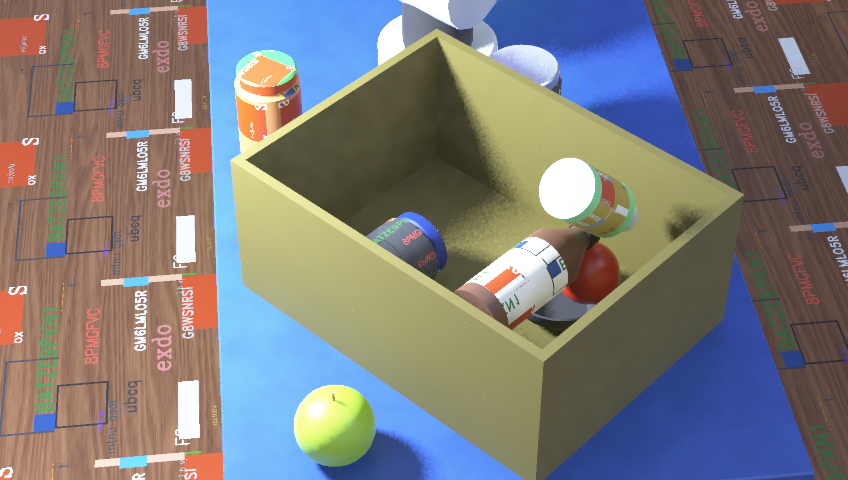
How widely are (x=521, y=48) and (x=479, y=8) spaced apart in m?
0.11

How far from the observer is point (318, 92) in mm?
2043

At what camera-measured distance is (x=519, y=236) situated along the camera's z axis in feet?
6.07

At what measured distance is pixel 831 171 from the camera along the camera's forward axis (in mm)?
2949

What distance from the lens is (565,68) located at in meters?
2.08

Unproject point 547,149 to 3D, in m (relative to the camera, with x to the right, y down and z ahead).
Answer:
(0.130, -0.095, 1.804)

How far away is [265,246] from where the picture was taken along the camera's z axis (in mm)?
1725

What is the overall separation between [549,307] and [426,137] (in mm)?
268

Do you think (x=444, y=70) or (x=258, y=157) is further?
(x=444, y=70)

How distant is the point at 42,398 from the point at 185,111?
70.4 cm

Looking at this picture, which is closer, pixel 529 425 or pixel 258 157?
pixel 529 425

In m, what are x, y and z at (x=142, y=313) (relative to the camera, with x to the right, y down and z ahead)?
(-0.442, 0.115, 2.697)

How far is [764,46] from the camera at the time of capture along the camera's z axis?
3.21 m

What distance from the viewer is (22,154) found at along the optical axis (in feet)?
9.79

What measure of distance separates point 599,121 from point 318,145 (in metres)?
0.29

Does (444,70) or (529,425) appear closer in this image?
(529,425)

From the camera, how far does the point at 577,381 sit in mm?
1559
